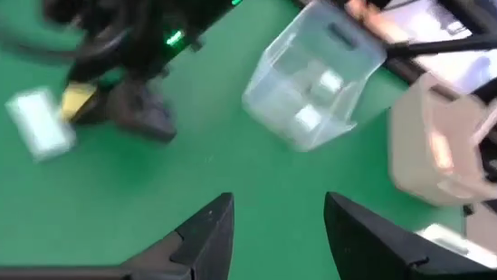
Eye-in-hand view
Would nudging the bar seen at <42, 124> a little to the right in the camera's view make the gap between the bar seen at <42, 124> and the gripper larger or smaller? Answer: smaller
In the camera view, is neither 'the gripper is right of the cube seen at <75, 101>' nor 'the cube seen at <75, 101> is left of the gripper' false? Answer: yes
